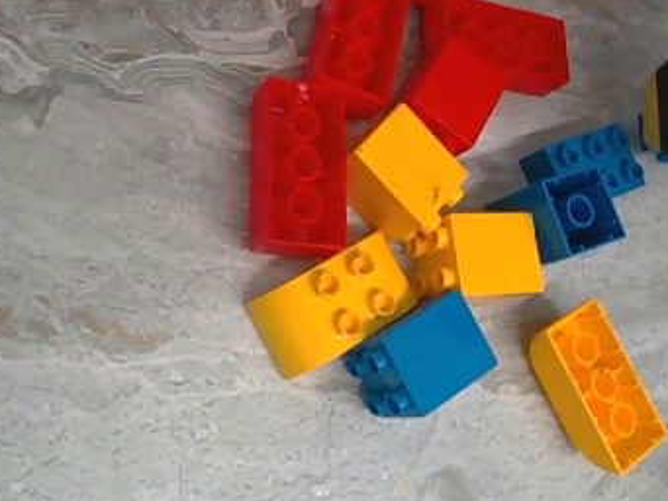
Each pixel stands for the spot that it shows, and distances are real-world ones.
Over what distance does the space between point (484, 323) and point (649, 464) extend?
10.0cm

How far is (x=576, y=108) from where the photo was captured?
1.231 ft

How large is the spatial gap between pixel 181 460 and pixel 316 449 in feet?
0.17

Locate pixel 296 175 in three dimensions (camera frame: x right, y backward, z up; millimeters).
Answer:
(-14, -281, 28)

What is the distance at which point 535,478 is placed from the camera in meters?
0.32

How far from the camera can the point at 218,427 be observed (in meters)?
0.27

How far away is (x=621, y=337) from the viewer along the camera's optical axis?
35.7 cm

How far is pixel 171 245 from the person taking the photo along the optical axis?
0.28 metres

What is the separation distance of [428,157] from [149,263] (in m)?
0.11

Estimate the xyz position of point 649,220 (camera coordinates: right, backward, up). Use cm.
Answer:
(15.2, -37.9, 1.5)

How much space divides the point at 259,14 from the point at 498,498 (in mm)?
218

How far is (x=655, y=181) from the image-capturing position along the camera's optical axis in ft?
1.27

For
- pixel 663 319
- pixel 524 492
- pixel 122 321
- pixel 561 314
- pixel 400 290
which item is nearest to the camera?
pixel 122 321

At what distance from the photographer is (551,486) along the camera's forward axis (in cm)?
32.5

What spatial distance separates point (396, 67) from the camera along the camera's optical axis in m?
0.31

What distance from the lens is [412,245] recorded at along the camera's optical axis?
30.8cm

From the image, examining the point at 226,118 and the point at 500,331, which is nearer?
the point at 226,118

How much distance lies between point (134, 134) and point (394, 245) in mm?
112

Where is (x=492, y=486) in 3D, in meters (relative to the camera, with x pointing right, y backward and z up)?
(0.062, -0.314, -0.093)

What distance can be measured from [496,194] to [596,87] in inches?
3.56

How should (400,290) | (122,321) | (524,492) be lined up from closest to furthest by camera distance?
(122,321)
(400,290)
(524,492)

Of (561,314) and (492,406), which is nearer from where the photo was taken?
(492,406)

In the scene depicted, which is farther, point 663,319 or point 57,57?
point 663,319
